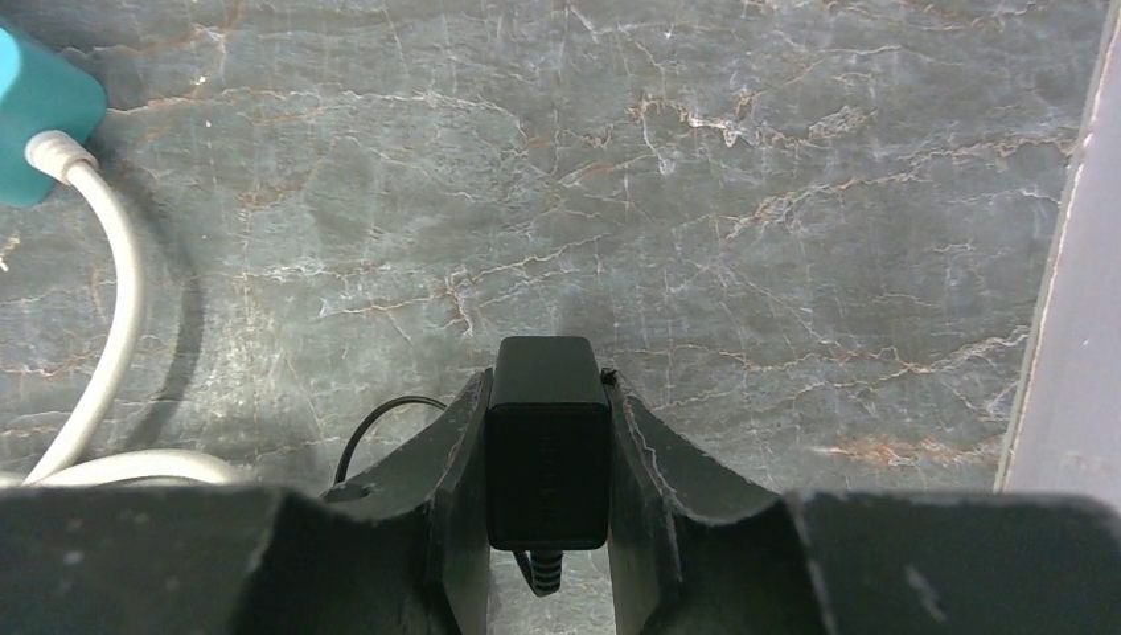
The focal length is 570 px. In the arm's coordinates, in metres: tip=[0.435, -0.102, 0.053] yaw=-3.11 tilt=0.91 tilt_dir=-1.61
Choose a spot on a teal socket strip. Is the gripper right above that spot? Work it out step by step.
Teal socket strip: at (41, 113)
Going straight down, the gripper lands at: (551, 383)
Error right in the picture: about -0.148 m
Error up in the picture: about 0.078 m
Picture right, in the arm's axes = (cos(yaw), sin(yaw)) = (cos(-3.11), sin(-3.11)) = (-1.000, -0.032)
Picture up, in the arm's axes = (-sin(yaw), cos(yaw)) = (0.032, -1.000)
Move = error right * picture right + error up * picture up = -0.148 * (-1.000, -0.032) + 0.078 * (0.032, -1.000) = (0.150, -0.073) m
New position = tip + move = (0.435, -0.102) + (0.150, -0.073) = (0.585, -0.175) m
Length of the move = sqrt(0.150^2 + (-0.073)^2) = 0.167 m
Lined up (within 0.02 m)? 0.167 >= 0.02, so no
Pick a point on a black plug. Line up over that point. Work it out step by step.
Black plug: at (547, 450)
Going straight down, the gripper lands at: (551, 383)
Error right in the picture: about -0.003 m
Error up in the picture: about -0.010 m
Picture right, in the arm's axes = (cos(yaw), sin(yaw)) = (cos(-3.11), sin(-3.11)) = (-1.000, -0.032)
Picture up, in the arm's axes = (-sin(yaw), cos(yaw)) = (0.032, -1.000)
Move = error right * picture right + error up * picture up = -0.003 * (-1.000, -0.032) + (-0.010) * (0.032, -1.000) = (0.003, 0.010) m
New position = tip + move = (0.435, -0.102) + (0.003, 0.010) = (0.438, -0.092) m
Length of the move = sqrt(0.003^2 + 0.010^2) = 0.010 m
Lined up to begin with (within 0.02 m)? 0.010 < 0.02, so yes
